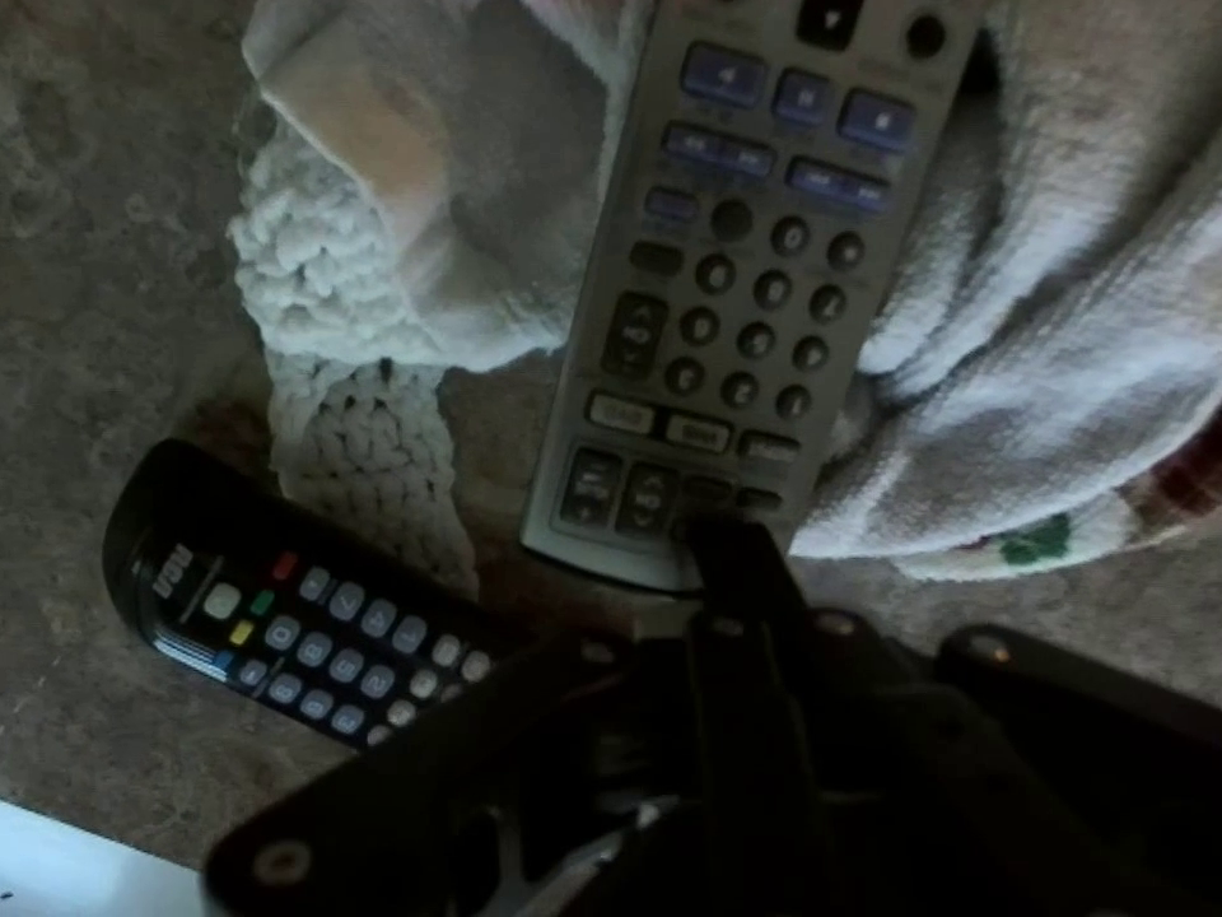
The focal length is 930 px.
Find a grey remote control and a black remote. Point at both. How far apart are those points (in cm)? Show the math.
Grey remote control: at (794, 91), depth ≈ 14.3 cm
Black remote: at (251, 590), depth ≈ 20.9 cm
Offset across the image ≈ 13.6 cm
Depth offset = 20.9 - 14.3 = 6.6 cm
Distance = √(offset across the image² + depth offset²) = √(13.6² + 6.6²) = 15.1 cm
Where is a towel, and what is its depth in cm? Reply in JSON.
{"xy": [1146, 173], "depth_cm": 15.0}
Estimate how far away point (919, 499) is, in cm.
19.1
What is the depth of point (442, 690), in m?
0.226
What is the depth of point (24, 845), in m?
0.346
